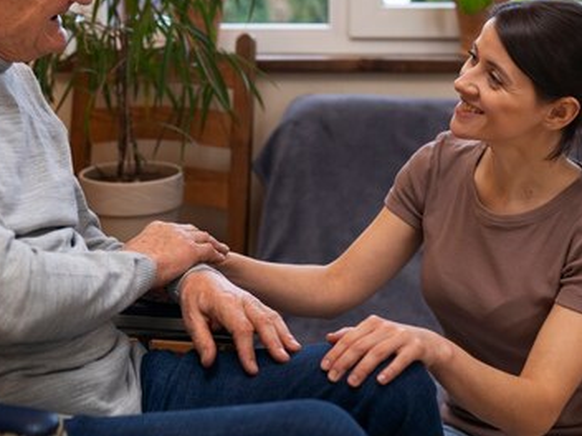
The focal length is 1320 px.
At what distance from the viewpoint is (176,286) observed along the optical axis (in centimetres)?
180

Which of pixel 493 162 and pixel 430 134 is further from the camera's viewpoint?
pixel 430 134

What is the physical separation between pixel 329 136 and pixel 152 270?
1.22 meters

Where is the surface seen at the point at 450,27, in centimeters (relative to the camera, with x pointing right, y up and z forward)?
(39, 47, 323)

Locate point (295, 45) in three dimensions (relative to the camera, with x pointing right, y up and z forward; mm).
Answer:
(10, 430, 3276)

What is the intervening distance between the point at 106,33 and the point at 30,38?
43.7 inches

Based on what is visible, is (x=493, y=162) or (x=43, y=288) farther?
(x=493, y=162)

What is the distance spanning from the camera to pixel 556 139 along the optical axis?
1.85m

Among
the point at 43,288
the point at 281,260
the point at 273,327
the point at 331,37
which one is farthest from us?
the point at 331,37

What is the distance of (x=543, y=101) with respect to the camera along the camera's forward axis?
1.79 meters

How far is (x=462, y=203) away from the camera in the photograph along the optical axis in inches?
75.3

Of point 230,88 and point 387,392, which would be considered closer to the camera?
point 387,392

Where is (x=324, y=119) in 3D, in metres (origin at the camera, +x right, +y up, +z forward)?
(0.07, 0.21, 2.84)

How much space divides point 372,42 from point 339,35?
8cm

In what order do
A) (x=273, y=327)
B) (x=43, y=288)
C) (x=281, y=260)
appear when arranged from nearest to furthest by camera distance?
(x=43, y=288) → (x=273, y=327) → (x=281, y=260)

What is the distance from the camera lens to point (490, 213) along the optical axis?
1.86m

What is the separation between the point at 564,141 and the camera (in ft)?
6.07

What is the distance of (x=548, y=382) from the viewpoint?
1691mm

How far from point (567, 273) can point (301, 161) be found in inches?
44.1

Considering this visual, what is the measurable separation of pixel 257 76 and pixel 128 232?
0.53 meters

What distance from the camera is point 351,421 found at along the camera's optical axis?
56.8 inches

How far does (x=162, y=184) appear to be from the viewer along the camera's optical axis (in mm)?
2804

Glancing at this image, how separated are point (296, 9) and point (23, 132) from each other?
1.72m
